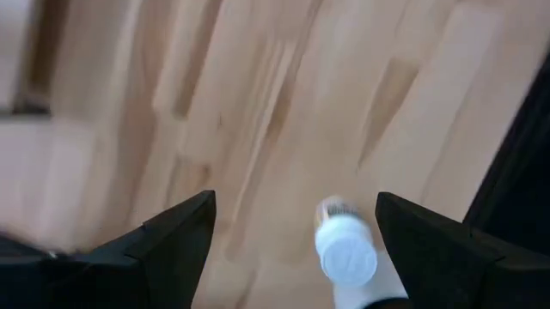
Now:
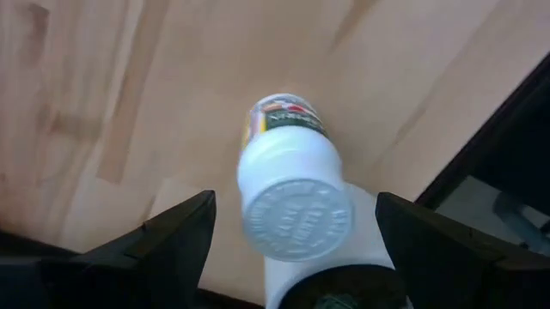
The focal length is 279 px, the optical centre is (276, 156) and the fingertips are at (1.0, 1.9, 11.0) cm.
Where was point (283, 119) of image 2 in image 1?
[337, 210]
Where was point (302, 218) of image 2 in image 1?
[352, 262]
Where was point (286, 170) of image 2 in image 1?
[340, 235]
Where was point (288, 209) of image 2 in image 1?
[343, 256]
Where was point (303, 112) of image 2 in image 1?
[348, 206]
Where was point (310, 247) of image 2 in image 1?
[357, 278]
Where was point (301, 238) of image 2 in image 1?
[351, 271]
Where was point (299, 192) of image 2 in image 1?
[347, 245]
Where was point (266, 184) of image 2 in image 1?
[331, 243]
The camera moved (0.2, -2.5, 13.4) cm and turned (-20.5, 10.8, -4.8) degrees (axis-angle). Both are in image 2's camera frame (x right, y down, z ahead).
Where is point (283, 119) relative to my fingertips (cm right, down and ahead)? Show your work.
Match in image 1: (337, 210)
Lens distortion: small
Corrected for the turn = (337, 210) rotated by (20.5, -10.8, 4.8) degrees = (282, 111)
Disparity in y = 111 − 119 = -8 px, too small to triangulate
Depth ≈ 15.3 cm
Right of the camera = (x − centre x) × depth / focal length = (283 − 276) × 15.3 / 279 = 0.4 cm
Down from the camera = (y − centre y) × depth / focal length = (119 − 156) × 15.3 / 279 = -2.0 cm
Offset = (right, down, depth) − fingertips = (0.4, -2.0, 15.3) − (1.0, 1.9, 11.0) = (-0.6, -3.9, 4.3) cm
Between the fingers? no
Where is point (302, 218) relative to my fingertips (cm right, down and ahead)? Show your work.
Match in image 1: (352, 262)
Lens distortion: small
Corrected for the turn = (352, 262) rotated by (20.5, -10.8, 4.8) degrees = (290, 159)
Disparity in y = 159 − 218 = -59 px
Pixels from centre = 159 − 156 = 3 px
Depth = (focal length × move down − pixels from centre × move ahead) / disparity = (279 × (-2.5) − 3 × 13.4) / (-59) = (-697.5 − 40.2) / (-59) = -737.7 / (-59) = 12.5 cm
Right of the camera = (x − centre x) × depth / focal length = (302 − 276) × 12.5 / 279 = 1.2 cm
Down from the camera = (y − centre y) × depth / focal length = (218 − 156) × 12.5 / 279 = 2.8 cm
Offset = (right, down, depth) − fingertips = (1.2, 2.8, 12.5) − (1.0, 1.9, 11.0) = (0.2, 0.9, 1.5) cm
Between the fingers? maybe
